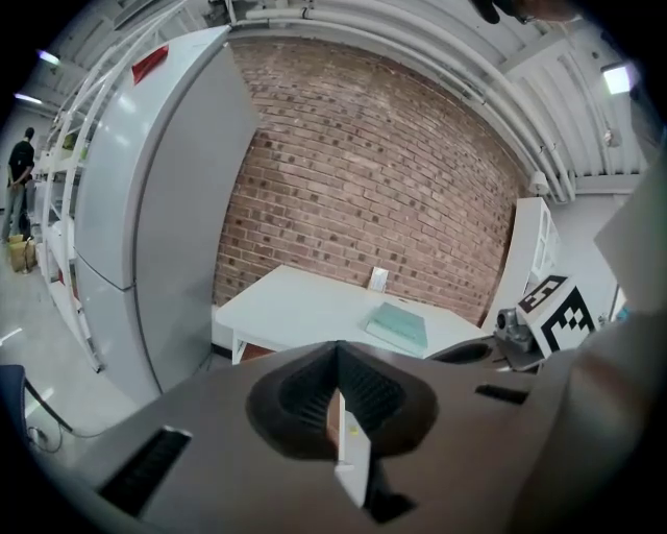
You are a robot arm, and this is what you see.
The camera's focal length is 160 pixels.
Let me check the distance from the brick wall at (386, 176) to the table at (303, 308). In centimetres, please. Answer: 83.2 cm.
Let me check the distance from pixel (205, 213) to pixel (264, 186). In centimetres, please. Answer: 34.0 cm.
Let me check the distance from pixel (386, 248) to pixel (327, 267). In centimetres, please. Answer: 35.7 cm.
